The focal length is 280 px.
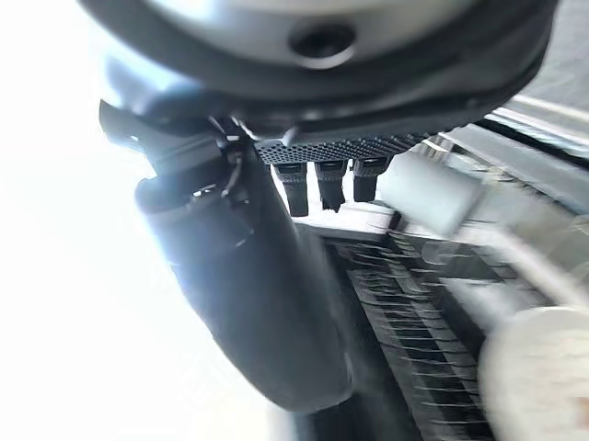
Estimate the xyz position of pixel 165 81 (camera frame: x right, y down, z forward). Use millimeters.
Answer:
(-21, -24, 45)

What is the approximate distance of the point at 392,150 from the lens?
0.084 meters

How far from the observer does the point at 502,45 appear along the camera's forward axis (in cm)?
4.3

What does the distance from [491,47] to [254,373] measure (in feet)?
0.301

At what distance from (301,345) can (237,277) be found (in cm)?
2.8

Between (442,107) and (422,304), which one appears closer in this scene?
(442,107)

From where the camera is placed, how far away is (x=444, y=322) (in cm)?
46.8

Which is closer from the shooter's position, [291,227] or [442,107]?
[442,107]

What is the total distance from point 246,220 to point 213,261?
0.041 feet

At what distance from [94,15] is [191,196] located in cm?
3.1

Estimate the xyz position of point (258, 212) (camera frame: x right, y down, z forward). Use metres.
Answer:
(-0.008, -0.004, 0.063)

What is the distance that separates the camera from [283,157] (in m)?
0.094

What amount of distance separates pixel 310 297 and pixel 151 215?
0.142 ft

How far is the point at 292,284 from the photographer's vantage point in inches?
2.75

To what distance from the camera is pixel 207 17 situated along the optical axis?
0.129 ft

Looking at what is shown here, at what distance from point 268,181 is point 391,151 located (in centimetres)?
4.3

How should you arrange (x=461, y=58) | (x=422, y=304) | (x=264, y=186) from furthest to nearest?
(x=422, y=304) → (x=264, y=186) → (x=461, y=58)

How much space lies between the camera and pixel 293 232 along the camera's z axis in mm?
72

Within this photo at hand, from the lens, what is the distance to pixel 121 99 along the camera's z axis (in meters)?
0.049

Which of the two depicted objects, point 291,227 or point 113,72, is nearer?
point 113,72

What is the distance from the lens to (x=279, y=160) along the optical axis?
0.327 ft

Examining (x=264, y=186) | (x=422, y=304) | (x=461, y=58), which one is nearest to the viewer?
(x=461, y=58)

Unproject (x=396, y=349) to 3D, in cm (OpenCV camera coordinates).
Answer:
(15.2, 17.7, 41.4)
